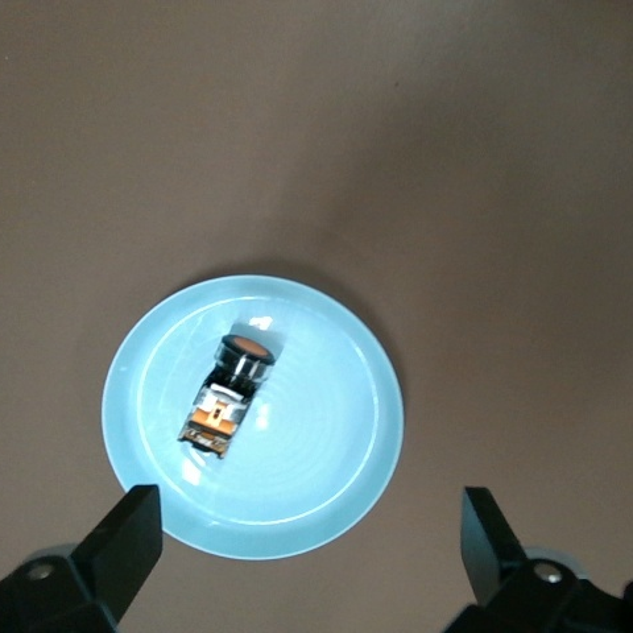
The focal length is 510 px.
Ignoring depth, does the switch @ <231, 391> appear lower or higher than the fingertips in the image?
The switch @ <231, 391> is higher in the image.

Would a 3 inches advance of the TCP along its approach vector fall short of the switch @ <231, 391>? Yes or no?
yes

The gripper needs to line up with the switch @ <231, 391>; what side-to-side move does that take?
About 2.1 inches left, I think.

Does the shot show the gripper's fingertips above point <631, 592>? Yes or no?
Yes.

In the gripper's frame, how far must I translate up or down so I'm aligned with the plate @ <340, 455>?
The gripper should go 1.6 inches down.

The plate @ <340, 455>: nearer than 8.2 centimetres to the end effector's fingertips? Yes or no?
no

